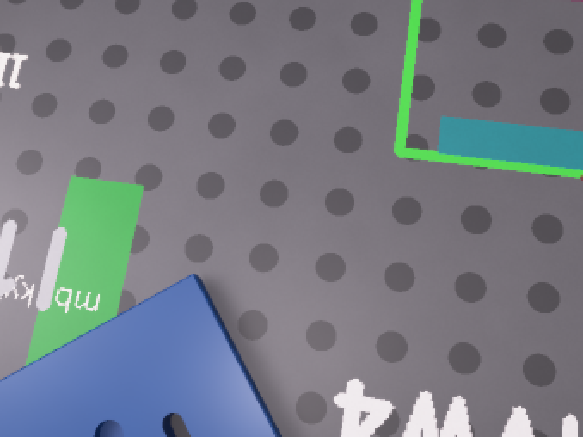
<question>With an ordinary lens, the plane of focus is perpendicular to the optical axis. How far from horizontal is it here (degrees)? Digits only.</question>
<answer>14</answer>
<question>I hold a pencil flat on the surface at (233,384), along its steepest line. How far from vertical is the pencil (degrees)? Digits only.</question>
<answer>90</answer>
